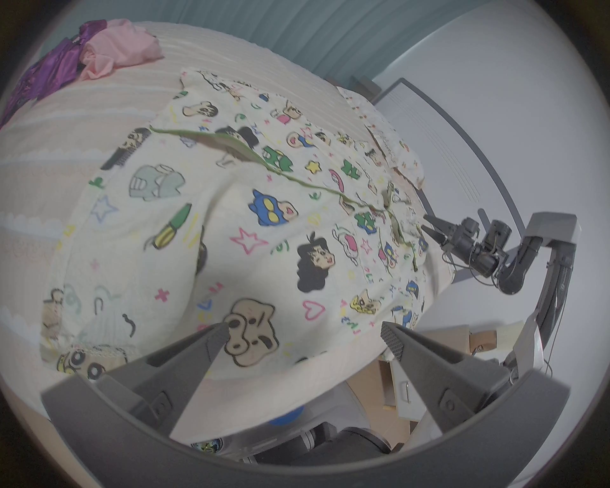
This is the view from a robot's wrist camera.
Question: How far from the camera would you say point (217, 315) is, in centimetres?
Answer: It's about 9.5 cm away.

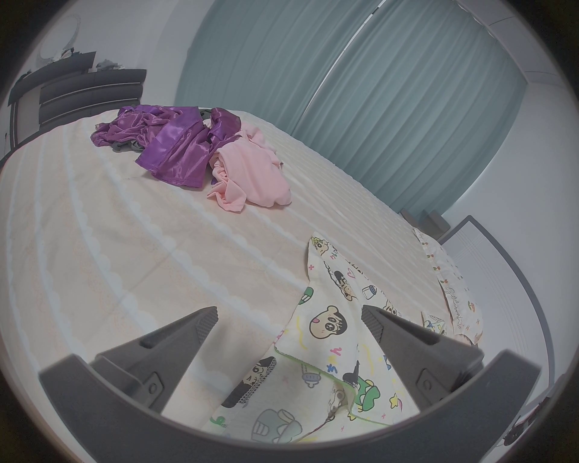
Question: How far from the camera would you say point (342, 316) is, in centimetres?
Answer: It's about 18.5 cm away.

